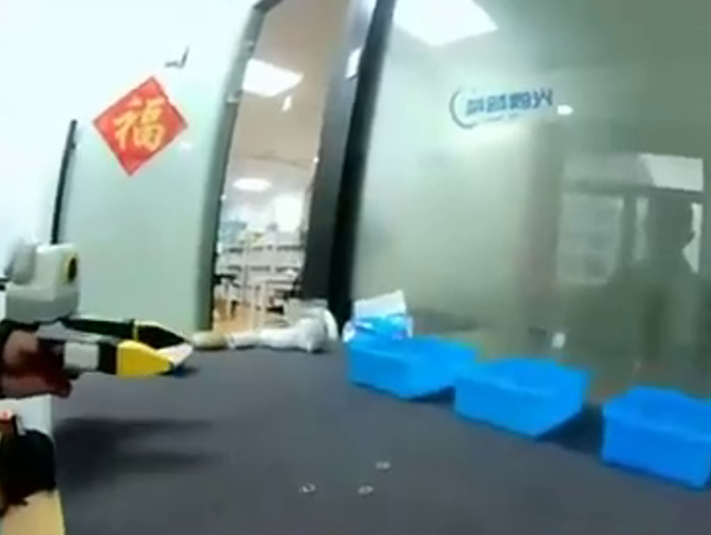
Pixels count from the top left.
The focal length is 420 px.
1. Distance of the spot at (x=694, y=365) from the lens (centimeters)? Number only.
46.6
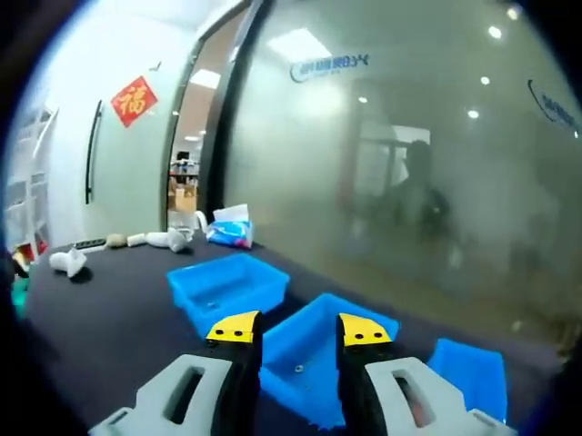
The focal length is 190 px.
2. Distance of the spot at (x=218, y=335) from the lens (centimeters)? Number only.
7.6
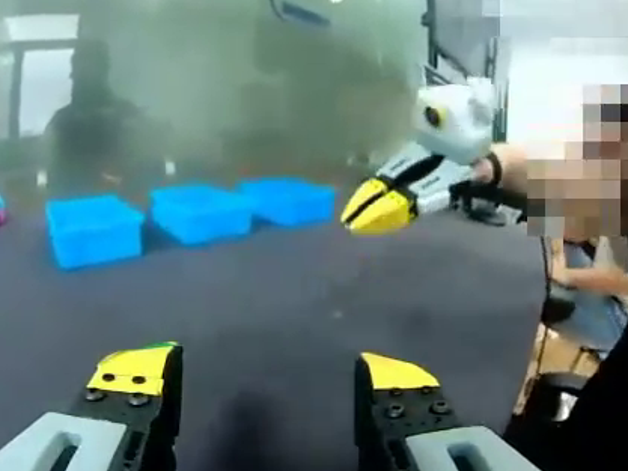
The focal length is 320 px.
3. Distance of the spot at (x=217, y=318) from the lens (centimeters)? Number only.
27.0
